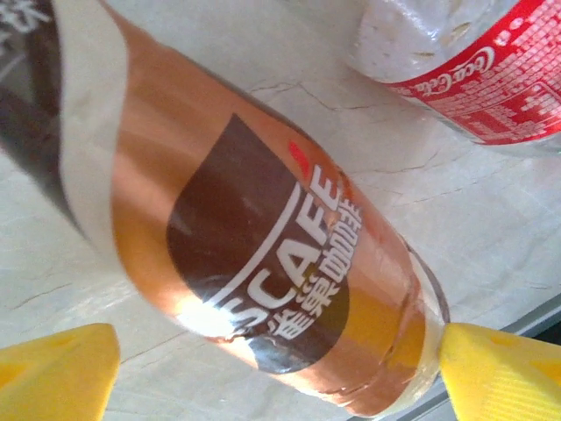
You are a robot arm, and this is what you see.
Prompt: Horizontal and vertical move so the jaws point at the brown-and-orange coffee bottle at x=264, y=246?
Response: left 0.3 centimeters, up 3.8 centimeters

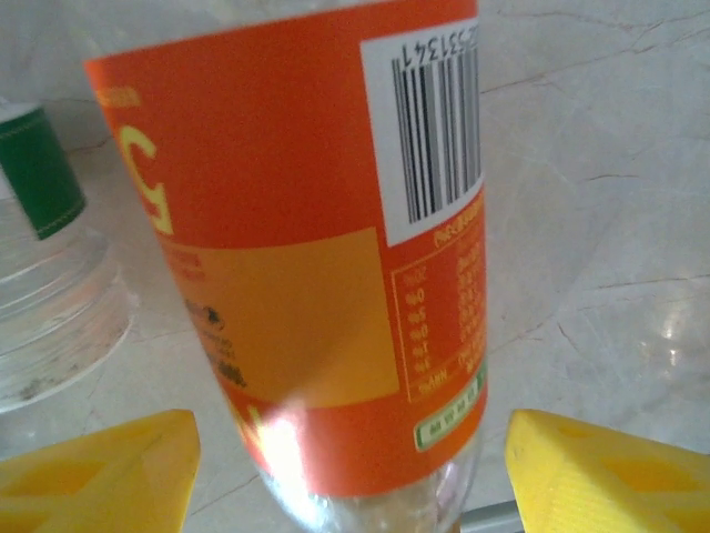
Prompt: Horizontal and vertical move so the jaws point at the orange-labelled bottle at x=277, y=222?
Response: left 0.9 centimeters, up 5.4 centimeters

